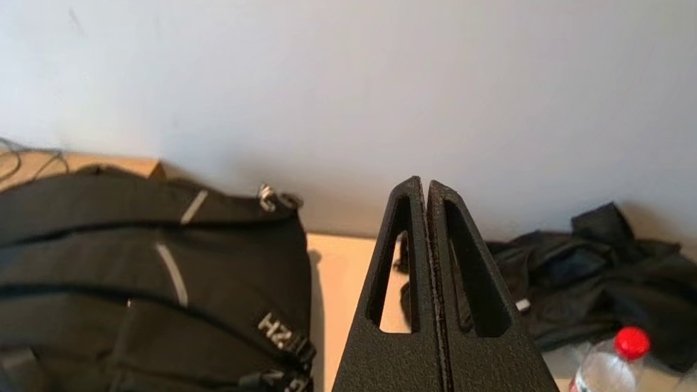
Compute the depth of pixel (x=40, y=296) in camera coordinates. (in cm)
50.2
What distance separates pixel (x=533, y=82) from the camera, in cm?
59.9
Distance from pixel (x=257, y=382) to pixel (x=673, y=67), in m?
0.624
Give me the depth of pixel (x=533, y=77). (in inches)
23.4
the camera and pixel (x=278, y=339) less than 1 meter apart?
Yes
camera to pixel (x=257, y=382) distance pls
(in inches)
19.6
